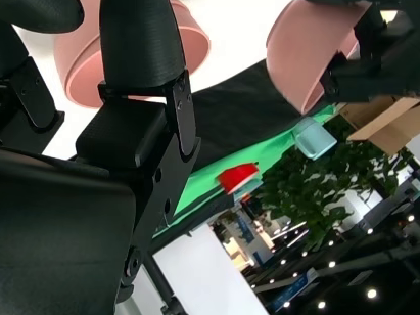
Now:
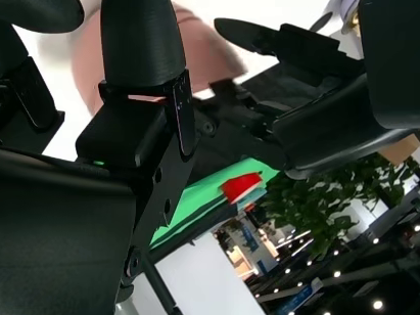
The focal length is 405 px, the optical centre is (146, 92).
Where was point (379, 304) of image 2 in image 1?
[373, 293]
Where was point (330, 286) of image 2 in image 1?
[325, 276]
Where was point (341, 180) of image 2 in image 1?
[336, 171]
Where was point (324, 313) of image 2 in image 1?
[319, 302]
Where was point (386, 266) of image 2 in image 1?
[380, 256]
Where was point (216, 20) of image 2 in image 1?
moved
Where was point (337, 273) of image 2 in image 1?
[332, 263]
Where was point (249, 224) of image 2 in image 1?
[245, 216]
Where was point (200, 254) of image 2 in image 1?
[197, 245]
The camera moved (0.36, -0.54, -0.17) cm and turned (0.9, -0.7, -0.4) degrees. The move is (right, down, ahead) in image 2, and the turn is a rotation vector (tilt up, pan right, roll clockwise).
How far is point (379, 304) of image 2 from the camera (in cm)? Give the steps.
Same point in image 1: (373, 293)
Lens distortion: small
With the camera's turn undone = (373, 293) rotated by (-0.9, 0.7, 0.4) degrees = (380, 304)
Disparity in x = 380 - 379 = 1 px, too small to triangulate
Estimated depth ≈ 434.2 cm
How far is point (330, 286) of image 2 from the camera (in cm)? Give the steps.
Same point in image 1: (325, 276)
Lens distortion: small
With the camera's turn undone = (325, 276) rotated by (-0.9, 0.7, 0.4) degrees = (331, 286)
Disparity in x = 331 - 330 = 1 px, too small to triangulate
Estimated depth ≈ 465.2 cm
